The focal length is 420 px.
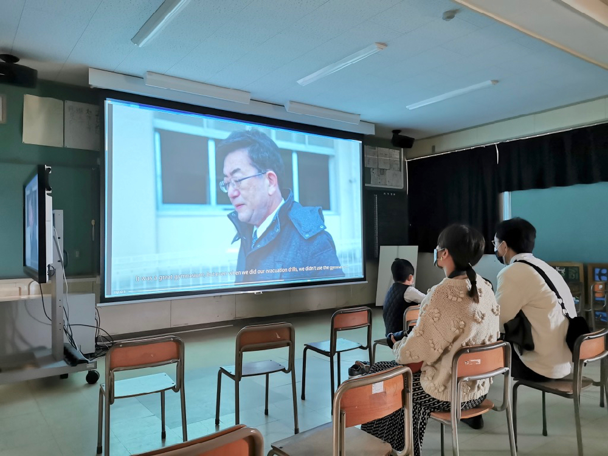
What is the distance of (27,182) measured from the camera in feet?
14.4

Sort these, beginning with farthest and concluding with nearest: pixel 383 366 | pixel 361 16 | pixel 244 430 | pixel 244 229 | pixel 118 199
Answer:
pixel 244 229 → pixel 118 199 → pixel 361 16 → pixel 383 366 → pixel 244 430

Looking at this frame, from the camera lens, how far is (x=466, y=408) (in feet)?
6.49

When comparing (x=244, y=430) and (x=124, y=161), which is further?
(x=124, y=161)

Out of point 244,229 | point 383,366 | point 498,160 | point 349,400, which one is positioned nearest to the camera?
point 349,400

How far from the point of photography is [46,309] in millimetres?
3871

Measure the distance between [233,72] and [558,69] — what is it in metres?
3.38

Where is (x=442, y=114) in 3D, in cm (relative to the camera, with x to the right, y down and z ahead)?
(199, -162, 607)

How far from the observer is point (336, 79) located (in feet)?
15.5

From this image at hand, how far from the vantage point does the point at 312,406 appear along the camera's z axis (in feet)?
9.94

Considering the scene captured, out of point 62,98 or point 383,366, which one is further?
point 62,98

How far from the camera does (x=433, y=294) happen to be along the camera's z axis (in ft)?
6.25

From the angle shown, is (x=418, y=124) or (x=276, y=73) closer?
(x=276, y=73)

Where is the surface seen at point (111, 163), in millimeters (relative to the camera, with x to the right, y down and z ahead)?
(-1972, -657, 4352)

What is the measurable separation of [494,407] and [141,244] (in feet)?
12.1

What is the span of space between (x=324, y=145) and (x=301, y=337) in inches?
107

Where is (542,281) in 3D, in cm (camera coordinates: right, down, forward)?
(131, 30, 234)

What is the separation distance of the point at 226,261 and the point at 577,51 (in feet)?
13.5

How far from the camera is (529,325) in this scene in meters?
2.36

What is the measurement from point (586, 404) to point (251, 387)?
2444 millimetres

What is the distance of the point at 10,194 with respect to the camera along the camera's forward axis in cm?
436

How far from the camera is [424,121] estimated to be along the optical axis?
6.47 metres

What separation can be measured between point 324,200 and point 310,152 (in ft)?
2.32
